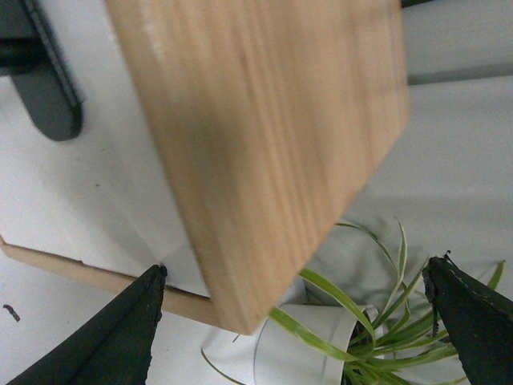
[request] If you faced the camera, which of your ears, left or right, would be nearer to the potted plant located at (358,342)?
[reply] left
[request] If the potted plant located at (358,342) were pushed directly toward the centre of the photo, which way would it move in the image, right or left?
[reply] left
